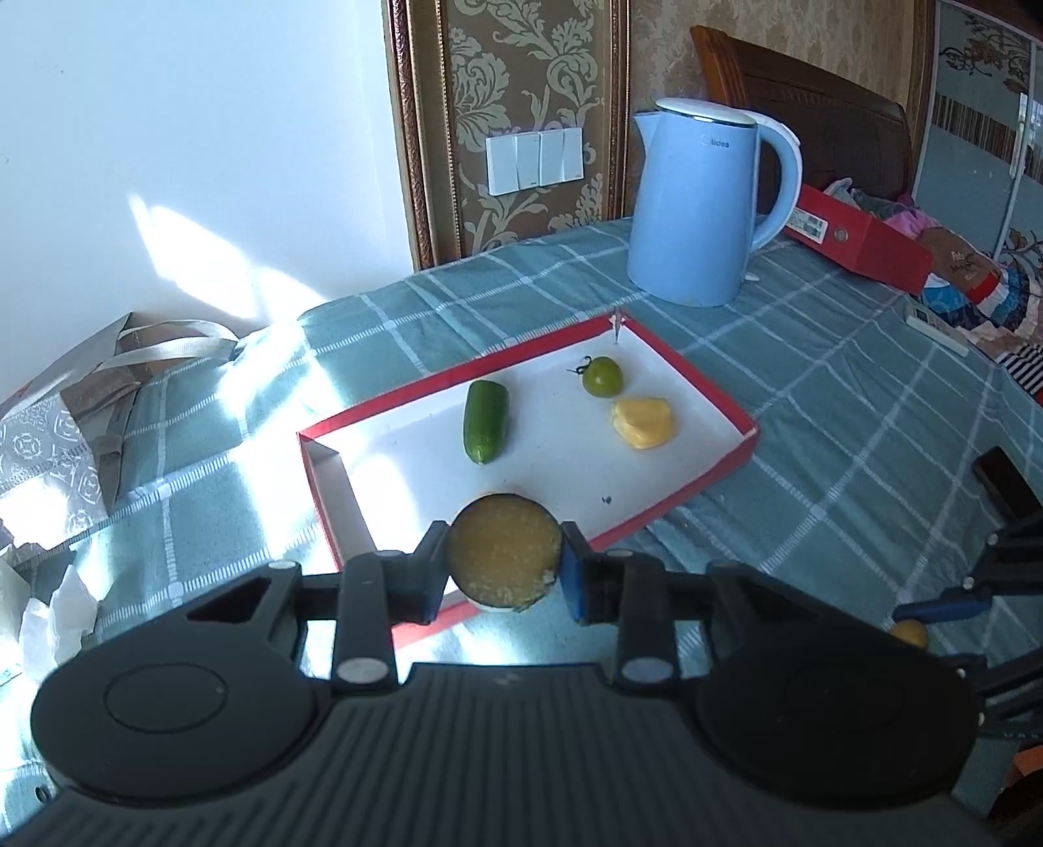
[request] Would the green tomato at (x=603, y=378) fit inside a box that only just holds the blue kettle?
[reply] yes
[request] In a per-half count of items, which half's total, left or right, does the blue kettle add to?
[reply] right
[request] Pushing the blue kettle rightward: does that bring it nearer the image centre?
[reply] no
